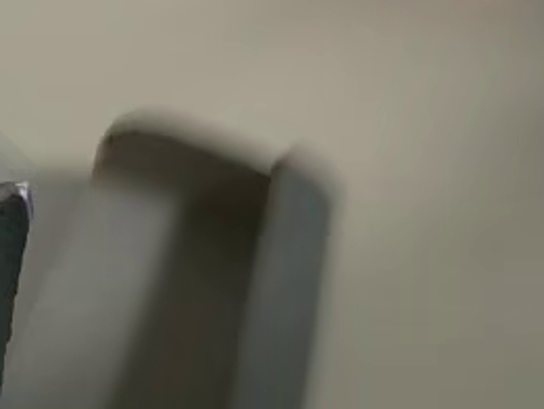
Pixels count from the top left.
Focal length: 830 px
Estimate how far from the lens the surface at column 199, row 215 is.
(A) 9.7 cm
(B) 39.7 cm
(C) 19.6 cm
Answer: C
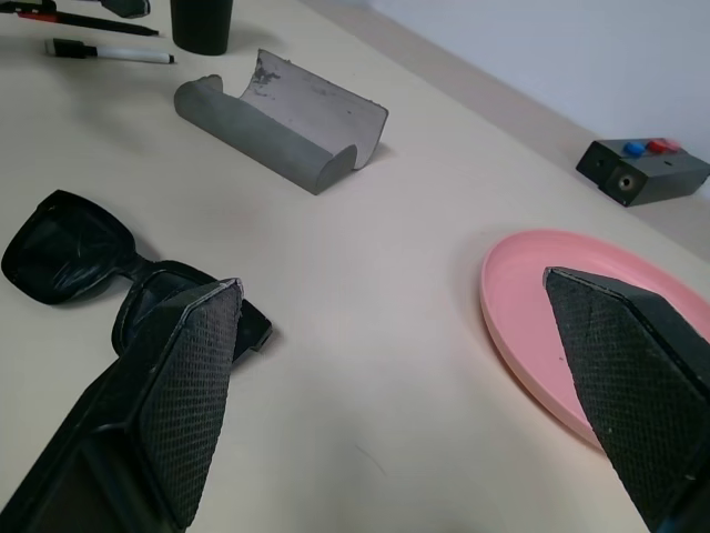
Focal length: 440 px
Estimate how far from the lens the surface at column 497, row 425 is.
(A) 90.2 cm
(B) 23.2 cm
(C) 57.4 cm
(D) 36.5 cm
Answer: B
